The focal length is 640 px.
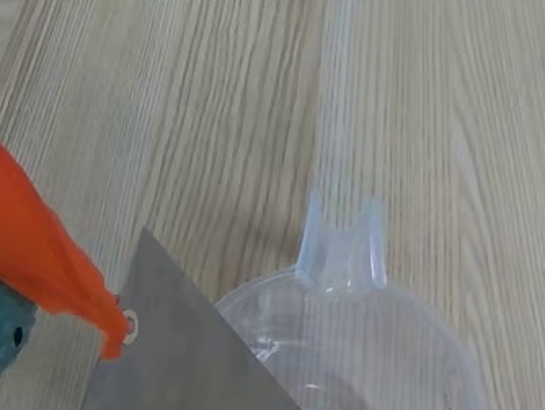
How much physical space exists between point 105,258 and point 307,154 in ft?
0.368

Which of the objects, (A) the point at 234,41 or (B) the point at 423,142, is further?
(A) the point at 234,41

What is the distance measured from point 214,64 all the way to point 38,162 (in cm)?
10.6

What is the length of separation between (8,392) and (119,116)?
0.145 meters

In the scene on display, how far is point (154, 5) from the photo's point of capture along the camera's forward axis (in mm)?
385

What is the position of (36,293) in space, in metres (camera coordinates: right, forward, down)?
(-0.034, 0.099, 0.013)

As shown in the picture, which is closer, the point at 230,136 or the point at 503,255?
the point at 503,255

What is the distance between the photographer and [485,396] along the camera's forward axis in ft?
0.890

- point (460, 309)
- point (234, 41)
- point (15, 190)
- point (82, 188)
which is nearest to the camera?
point (15, 190)

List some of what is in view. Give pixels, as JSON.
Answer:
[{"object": "clear beaker", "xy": [456, 392]}, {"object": "grey metal sheet", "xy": [211, 409]}]

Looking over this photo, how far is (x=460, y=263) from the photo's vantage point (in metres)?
0.305

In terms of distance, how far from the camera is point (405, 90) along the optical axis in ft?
1.180

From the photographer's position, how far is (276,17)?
385 millimetres

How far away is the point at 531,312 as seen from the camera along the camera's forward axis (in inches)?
11.49

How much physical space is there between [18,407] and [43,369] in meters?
0.017

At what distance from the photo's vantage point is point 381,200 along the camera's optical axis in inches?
12.71

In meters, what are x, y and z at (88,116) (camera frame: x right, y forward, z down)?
(-0.093, 0.344, -0.045)

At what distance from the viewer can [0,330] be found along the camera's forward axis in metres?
0.103
